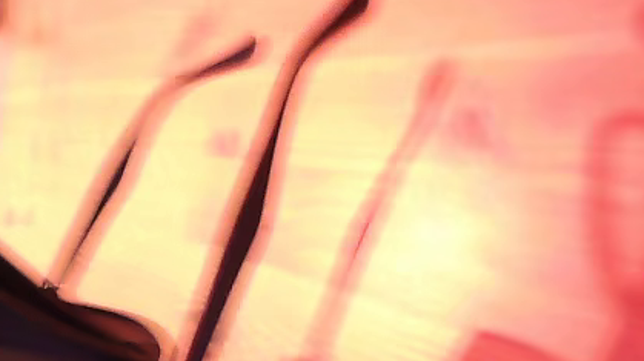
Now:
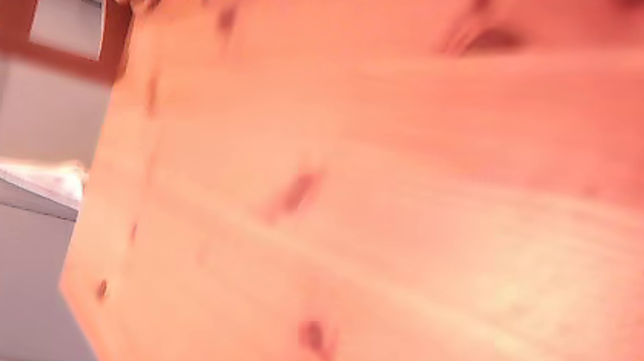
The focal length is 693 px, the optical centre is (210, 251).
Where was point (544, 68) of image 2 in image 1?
out of view
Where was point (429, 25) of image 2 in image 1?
out of view
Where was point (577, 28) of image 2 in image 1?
out of view
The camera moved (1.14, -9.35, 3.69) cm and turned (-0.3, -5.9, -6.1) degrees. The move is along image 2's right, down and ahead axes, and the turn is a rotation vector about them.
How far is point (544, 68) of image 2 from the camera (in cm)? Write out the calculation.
Same point in image 1: out of view, so can't triangulate
Depth ~ 23.9 cm
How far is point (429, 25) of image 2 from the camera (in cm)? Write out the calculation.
Same point in image 1: out of view, so can't triangulate
Depth ~ 30.4 cm
